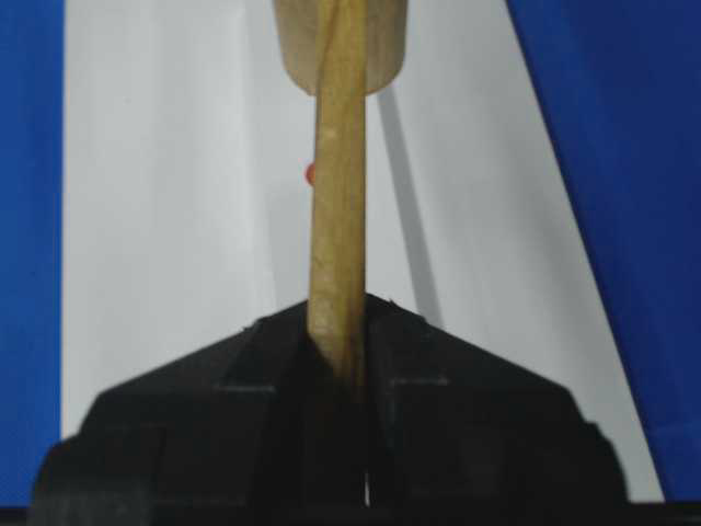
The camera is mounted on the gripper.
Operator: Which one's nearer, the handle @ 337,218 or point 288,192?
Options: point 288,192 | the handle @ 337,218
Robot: the handle @ 337,218
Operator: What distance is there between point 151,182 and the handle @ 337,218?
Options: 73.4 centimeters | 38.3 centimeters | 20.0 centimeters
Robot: 20.0 centimeters
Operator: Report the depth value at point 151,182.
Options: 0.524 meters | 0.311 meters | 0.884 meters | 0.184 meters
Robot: 0.311 meters
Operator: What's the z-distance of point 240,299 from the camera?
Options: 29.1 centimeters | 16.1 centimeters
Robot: 29.1 centimeters
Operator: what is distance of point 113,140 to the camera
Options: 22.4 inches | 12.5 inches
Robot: 12.5 inches
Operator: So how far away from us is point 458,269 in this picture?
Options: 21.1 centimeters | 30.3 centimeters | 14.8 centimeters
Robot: 30.3 centimeters
